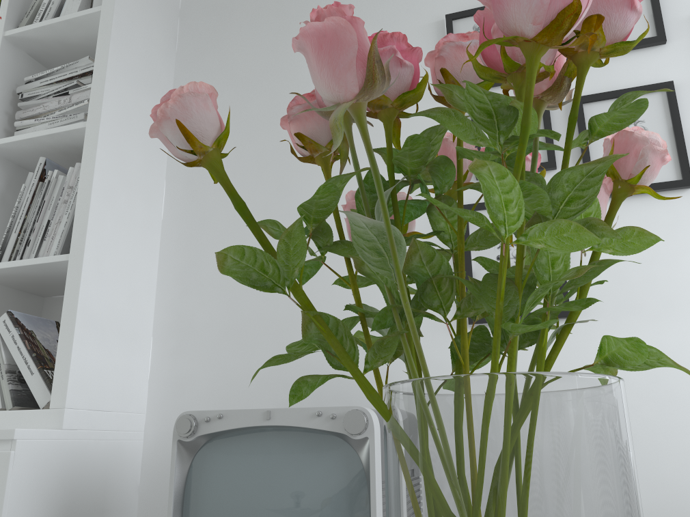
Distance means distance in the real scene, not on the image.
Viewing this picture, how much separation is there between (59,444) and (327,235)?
3.88 ft

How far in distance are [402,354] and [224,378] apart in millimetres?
1231

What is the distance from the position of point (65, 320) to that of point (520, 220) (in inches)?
54.9

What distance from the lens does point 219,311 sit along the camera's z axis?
1.69m

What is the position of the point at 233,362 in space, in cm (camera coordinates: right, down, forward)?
(-30, 28, 164)

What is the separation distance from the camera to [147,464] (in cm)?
163

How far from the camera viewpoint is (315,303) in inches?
63.4

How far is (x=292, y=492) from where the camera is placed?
3.62 ft

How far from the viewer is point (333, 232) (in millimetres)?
1651

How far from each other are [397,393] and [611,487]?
0.13 meters

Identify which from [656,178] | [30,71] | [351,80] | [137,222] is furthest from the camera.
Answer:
[30,71]

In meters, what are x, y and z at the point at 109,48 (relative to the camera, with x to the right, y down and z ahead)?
(-0.66, -0.58, 1.69)

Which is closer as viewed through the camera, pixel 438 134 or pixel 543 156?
pixel 438 134

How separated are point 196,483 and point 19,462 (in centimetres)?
40

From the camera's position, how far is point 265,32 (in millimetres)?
1925

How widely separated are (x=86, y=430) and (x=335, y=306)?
677 millimetres

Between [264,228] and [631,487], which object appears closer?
[631,487]

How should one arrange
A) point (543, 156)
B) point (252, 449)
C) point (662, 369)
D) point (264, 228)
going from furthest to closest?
1. point (543, 156)
2. point (662, 369)
3. point (252, 449)
4. point (264, 228)

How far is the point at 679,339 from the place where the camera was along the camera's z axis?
1.32 m

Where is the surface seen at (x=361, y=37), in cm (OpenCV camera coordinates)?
(1, -13, 36)

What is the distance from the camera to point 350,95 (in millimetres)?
357

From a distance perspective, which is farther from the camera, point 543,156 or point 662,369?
point 543,156

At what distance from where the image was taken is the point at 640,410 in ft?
4.27
